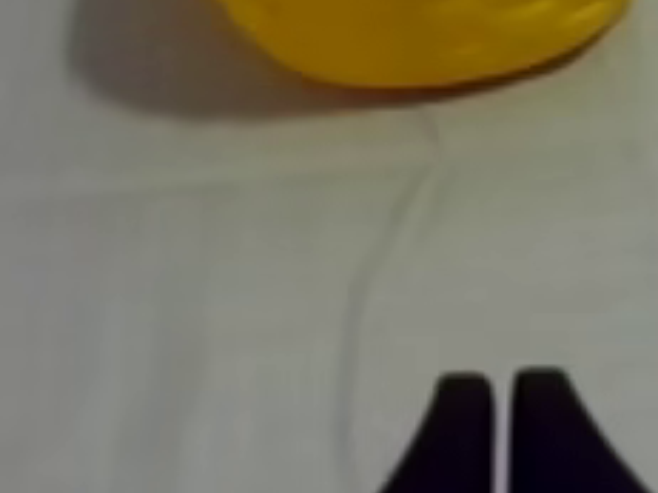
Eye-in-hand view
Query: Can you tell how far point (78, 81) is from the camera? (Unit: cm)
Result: Roughly 41.2 cm from the viewpoint.
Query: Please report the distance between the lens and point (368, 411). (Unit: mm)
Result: Depth: 313 mm.
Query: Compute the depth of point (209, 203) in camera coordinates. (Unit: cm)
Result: Estimated at 36.7 cm.
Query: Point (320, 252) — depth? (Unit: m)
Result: It's roughly 0.347 m from the lens.
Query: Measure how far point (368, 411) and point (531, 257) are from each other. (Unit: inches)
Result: 2.7 in
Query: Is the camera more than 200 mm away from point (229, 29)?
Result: yes
